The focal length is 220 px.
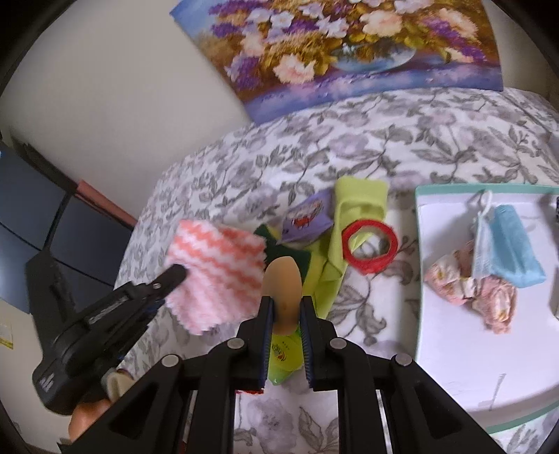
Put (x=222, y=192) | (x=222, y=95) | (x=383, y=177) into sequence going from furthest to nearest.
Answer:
(x=222, y=95), (x=222, y=192), (x=383, y=177)

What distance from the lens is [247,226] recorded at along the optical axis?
0.322 m

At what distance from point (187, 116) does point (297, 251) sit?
0.591 metres

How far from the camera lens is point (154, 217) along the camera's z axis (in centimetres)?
56.1

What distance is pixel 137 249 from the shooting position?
1.798 ft

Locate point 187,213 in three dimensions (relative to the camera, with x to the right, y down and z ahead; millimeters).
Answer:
(-217, -73, 451)

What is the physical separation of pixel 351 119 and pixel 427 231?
243mm

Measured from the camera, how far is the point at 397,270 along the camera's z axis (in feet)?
0.628

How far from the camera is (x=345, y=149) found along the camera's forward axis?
28.2 centimetres

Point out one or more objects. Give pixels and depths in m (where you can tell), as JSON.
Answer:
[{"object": "white tray", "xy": [450, 353], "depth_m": 0.129}, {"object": "red ring", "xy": [369, 247]}, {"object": "green cloth", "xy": [360, 206], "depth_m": 0.213}, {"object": "purple pouch", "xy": [307, 218], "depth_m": 0.212}]

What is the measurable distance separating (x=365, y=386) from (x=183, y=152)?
816 millimetres

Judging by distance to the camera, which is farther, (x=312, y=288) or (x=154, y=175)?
(x=154, y=175)

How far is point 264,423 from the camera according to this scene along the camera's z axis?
0.182 metres

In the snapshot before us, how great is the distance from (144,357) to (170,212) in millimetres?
365

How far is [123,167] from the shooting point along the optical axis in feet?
2.593

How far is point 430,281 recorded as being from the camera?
0.156m

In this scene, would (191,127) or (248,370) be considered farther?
(191,127)

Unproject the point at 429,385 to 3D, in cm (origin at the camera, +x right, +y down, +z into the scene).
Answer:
(5.0, 4.8, 4.9)
